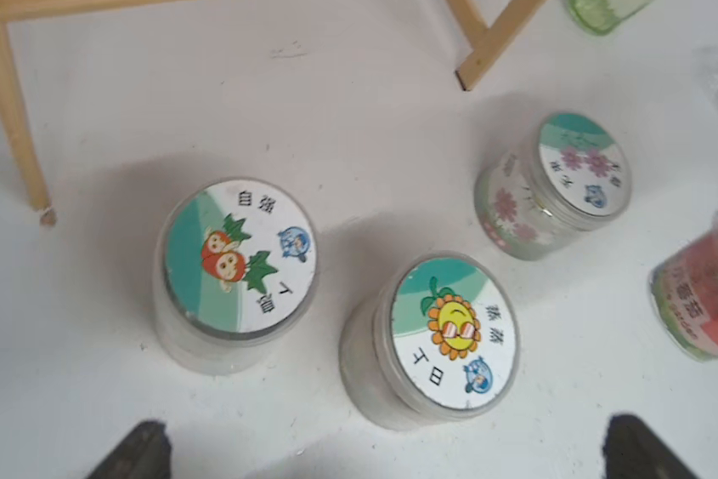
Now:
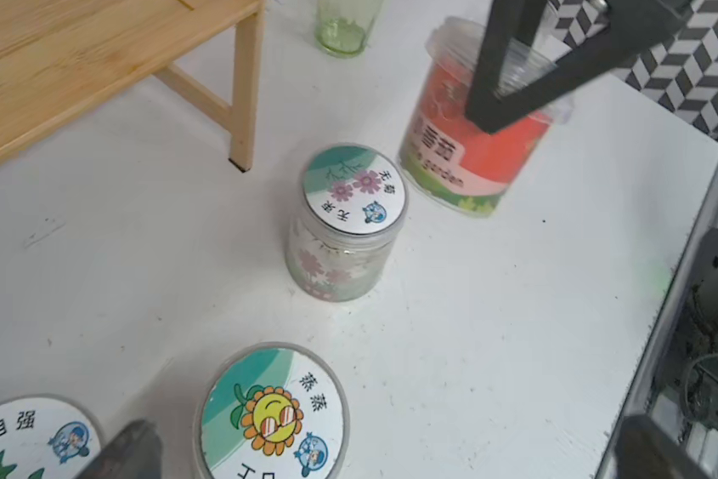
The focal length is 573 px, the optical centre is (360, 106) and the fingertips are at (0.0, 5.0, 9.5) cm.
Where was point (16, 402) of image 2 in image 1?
[264, 186]
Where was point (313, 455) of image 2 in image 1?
[478, 378]
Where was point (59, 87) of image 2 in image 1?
out of view
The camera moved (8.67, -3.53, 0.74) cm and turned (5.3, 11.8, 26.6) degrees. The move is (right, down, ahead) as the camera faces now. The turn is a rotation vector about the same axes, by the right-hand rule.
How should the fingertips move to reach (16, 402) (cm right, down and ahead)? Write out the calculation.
In image 1: (264, 186)
Lens distortion: small
Without the rotation = (264, 186) rotated by (-5.3, -11.8, -26.6) degrees = (201, 310)
Disparity in x = 201 - 16 = 185 px
Pixels from centre = 201 - 360 = -159 px
Depth = (focal length * move right - pixels from centre * move ahead) / disparity = (573 * 8.67 - (-159) * 0.74) / 185 = (4967.91 - (-117.66)) / 185 = 5085.57 / 185 = 27.5 cm
Right of the camera ~ -16.7 cm
Down from the camera ~ 13.4 cm
Offset = (right, down, depth) - fingertips = (-16.7, 13.4, 27.5) - (0.0, 5.0, 9.5) = (-16.7, 8.4, 18.0) cm
If I closed now, would that point be between the fingertips? no
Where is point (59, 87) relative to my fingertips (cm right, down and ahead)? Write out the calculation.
In image 1: out of view, so can't triangulate
Depth by eye ~ 29.3 cm
Right of the camera = (x - centre x) * depth / focal length = (59 - 360) * 29.3 / 573 = -15.4 cm
Down from the camera = (y - centre y) * depth / focal length = (87 - 106) * 29.3 / 573 = -1.0 cm
Offset = (right, down, depth) - fingertips = (-15.4, -1.0, 29.3) - (0.0, 5.0, 9.5) = (-15.4, -6.0, 19.8) cm
If I closed now, would that point be between the fingertips? no
